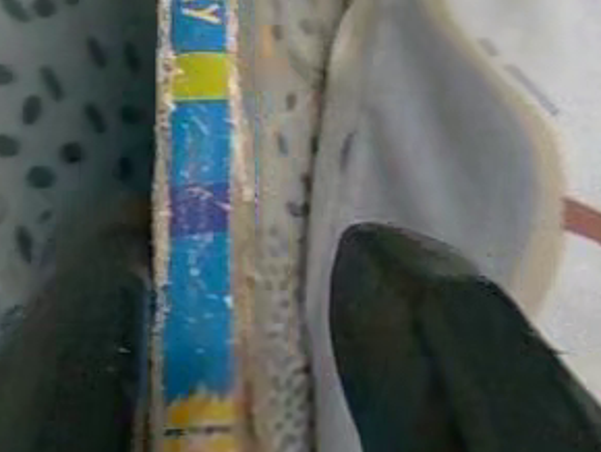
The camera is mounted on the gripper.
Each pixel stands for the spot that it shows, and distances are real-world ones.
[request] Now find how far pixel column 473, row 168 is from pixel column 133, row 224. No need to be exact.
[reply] 201 millimeters.
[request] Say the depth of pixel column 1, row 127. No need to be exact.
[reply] 158 millimeters.
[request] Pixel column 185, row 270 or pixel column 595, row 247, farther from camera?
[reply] Pixel column 595, row 247.
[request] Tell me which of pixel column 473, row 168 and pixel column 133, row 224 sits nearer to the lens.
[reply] Pixel column 133, row 224.
